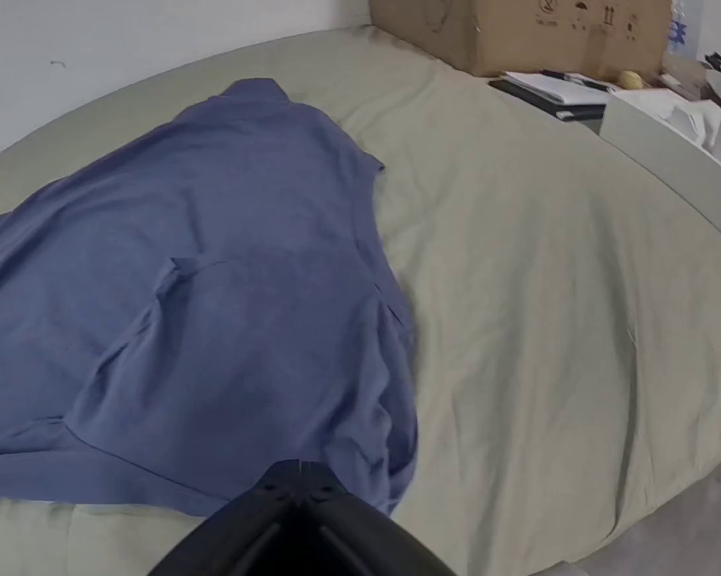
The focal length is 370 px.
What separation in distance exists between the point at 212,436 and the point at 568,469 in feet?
0.65

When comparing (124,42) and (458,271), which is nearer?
(458,271)

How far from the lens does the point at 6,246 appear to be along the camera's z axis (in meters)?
0.33

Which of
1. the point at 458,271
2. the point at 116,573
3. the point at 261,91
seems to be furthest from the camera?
the point at 261,91

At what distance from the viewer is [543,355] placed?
21.7 centimetres

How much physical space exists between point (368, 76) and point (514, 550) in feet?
2.10

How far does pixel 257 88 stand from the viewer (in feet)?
1.53

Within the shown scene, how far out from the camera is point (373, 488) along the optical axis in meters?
0.16

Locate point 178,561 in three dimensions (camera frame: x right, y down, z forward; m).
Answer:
(-0.033, 0.053, 0.053)

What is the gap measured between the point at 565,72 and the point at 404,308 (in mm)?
659

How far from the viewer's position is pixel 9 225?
14.35 inches

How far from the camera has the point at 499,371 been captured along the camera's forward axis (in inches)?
8.33

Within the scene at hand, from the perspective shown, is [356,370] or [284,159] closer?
[356,370]

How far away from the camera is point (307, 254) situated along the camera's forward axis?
0.28 meters

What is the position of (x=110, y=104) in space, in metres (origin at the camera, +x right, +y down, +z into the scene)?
(-0.615, -0.490, 0.736)

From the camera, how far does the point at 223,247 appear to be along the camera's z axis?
0.29m

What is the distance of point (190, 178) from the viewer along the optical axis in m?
0.36

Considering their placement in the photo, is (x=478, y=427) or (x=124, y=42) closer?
(x=478, y=427)

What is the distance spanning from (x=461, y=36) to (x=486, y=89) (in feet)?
0.47

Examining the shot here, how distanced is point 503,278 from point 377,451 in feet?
0.51

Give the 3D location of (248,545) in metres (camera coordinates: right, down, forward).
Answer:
(-0.021, 0.054, 0.063)

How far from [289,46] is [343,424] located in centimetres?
92.5

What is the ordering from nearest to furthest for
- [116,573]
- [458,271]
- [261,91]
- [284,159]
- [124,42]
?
[116,573] → [458,271] → [284,159] → [261,91] → [124,42]
